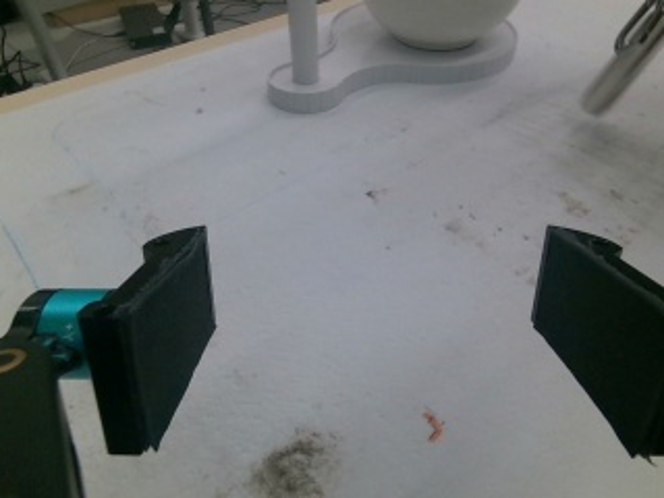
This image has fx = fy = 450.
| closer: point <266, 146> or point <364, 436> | Point <364, 436> |
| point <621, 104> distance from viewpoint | 352 mm |
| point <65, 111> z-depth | 340 mm |
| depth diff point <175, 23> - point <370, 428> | 1744 mm |
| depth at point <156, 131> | 318 mm |
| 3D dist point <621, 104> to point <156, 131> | 356 mm |
